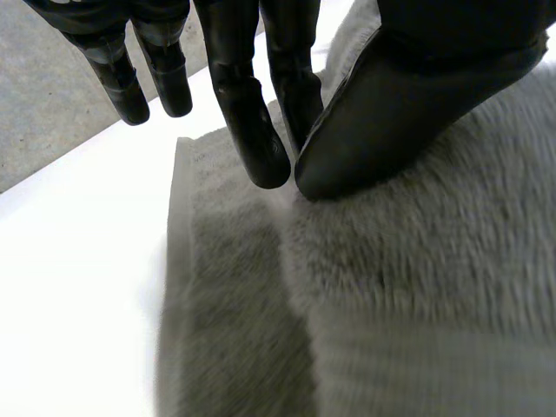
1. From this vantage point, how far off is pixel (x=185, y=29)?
Around 672 millimetres.
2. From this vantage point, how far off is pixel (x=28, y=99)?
Around 524 millimetres.
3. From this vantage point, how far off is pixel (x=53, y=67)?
Around 538 millimetres.
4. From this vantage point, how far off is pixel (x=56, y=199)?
Around 403 millimetres.
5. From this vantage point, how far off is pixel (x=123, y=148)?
Around 456 millimetres.
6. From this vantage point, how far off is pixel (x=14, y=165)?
Around 529 millimetres.
